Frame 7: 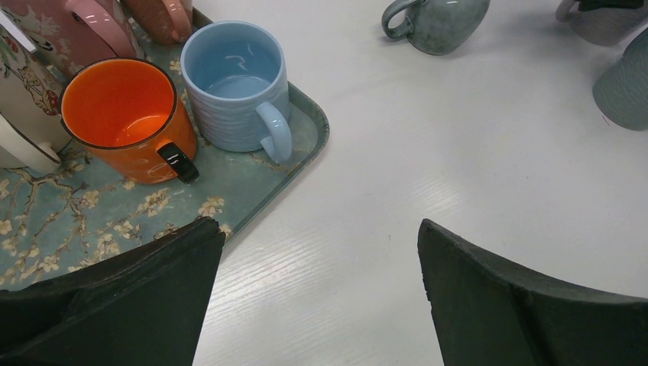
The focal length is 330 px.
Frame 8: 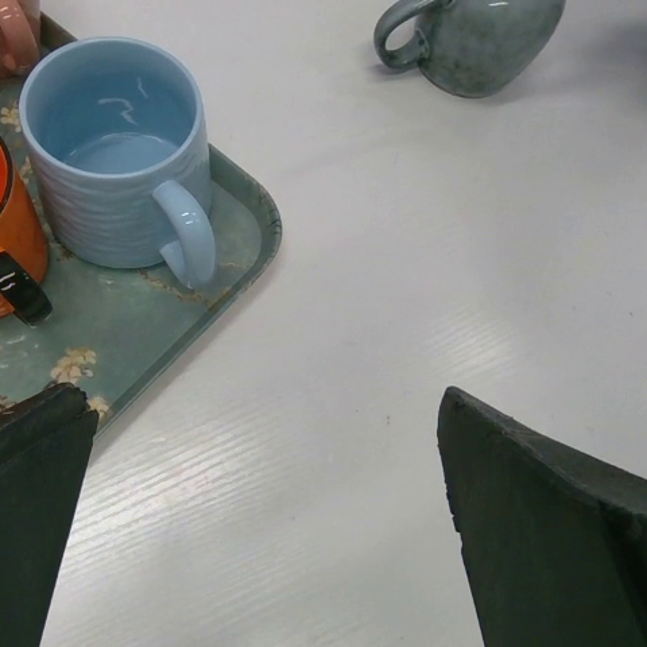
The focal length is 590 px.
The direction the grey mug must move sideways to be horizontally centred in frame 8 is left.
